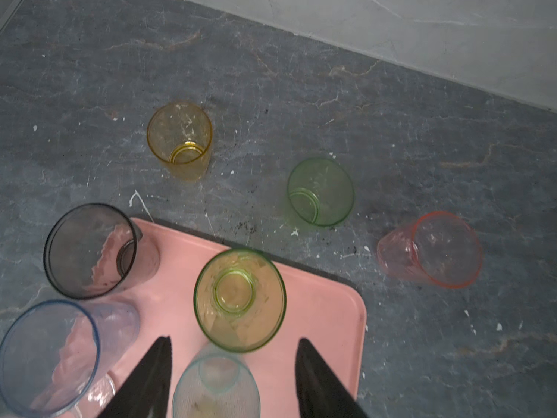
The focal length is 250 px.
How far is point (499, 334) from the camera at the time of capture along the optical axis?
1.399ft

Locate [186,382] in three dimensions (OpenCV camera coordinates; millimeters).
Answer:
(-85, 149, 221)

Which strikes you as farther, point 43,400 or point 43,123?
point 43,123

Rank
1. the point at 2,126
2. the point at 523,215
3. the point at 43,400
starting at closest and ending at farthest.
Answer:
the point at 43,400 → the point at 2,126 → the point at 523,215

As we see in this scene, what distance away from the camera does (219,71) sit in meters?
0.437

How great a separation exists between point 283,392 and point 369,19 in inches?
22.64

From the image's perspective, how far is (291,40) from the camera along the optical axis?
48.4cm

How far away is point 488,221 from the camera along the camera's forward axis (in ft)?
1.547

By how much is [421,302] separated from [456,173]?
21.5 cm

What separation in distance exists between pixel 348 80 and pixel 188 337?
0.484 meters

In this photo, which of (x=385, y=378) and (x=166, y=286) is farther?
(x=385, y=378)

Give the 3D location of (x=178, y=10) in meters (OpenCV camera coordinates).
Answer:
(-0.192, -0.360, 0.452)

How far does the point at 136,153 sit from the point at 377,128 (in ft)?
1.352

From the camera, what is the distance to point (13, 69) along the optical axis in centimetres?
35.8

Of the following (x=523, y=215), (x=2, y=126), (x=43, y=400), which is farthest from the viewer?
(x=523, y=215)

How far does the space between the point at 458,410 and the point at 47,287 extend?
1.908ft

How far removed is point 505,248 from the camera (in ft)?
1.525

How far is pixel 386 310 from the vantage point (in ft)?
1.309

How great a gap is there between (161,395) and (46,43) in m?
0.595

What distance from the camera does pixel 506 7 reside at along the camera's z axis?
43.9 cm

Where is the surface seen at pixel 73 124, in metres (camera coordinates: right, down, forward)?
(-0.339, -0.132, 0.360)

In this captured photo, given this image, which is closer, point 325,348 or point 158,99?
point 325,348

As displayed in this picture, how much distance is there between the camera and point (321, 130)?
0.449m
